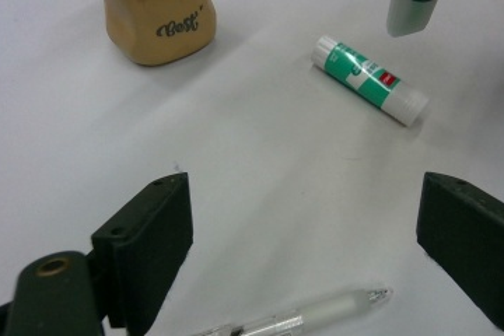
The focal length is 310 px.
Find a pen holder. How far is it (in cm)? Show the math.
Location: (158, 30)
Edges: (108, 32), (214, 32)
Size in the image = 214 - 108 = 106 px
Physical size ~ 7.9 cm
Depth = focal length * physical size / size in the image = 310 * 7.9 / 106 = 23.1 cm
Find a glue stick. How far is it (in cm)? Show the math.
Location: (343, 63)
Edges: (316, 46), (418, 112)
Size in the image = sqrt((418 - 316)**2 + (112 - 46)**2) = 121 px
Physical size ~ 9.4 cm
Depth = focal length * physical size / size in the image = 310 * 9.4 / 121 = 24.1 cm
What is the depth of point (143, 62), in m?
0.234
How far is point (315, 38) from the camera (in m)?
0.279
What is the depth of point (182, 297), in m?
0.164
